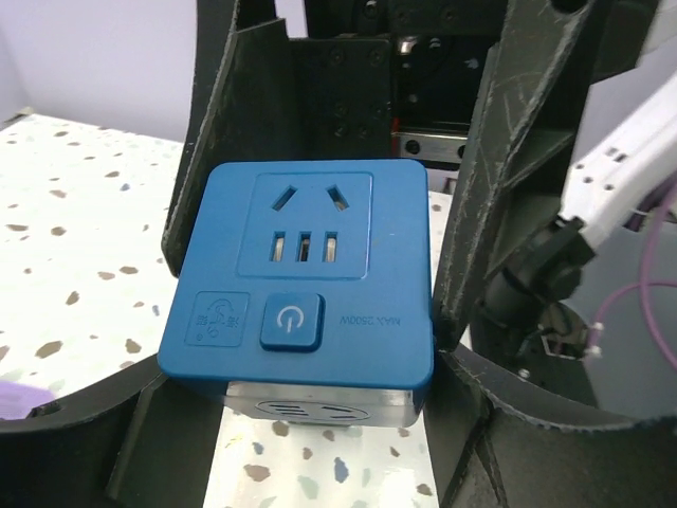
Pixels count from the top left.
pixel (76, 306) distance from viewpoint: 412 mm.
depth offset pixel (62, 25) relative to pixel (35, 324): 225 mm.
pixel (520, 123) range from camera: 89 mm.
